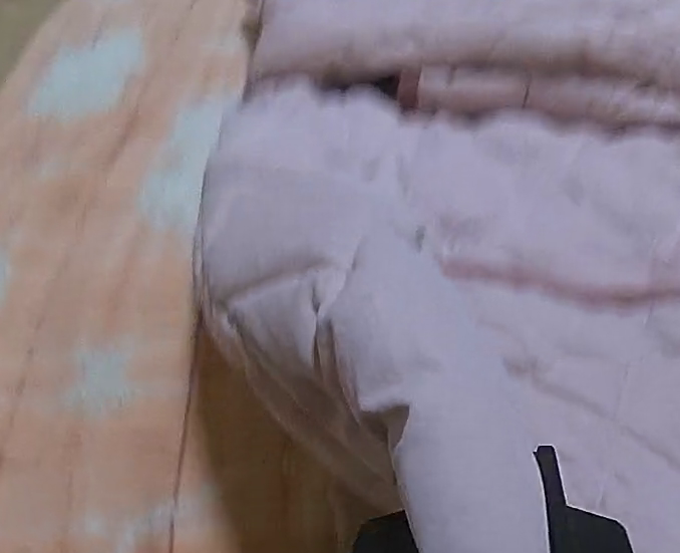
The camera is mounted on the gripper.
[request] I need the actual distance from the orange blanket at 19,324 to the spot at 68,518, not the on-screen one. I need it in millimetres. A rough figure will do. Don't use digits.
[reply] one hundred one millimetres
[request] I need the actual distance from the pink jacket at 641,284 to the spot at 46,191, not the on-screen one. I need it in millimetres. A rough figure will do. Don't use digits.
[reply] three hundred thirteen millimetres
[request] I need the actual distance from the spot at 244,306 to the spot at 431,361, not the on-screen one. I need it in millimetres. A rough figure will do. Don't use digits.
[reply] forty-nine millimetres
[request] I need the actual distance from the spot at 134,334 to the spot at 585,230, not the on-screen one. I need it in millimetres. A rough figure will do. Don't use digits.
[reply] two hundred four millimetres
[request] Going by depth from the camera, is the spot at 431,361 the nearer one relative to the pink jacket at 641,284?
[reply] yes
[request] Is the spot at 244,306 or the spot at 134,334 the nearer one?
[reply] the spot at 244,306
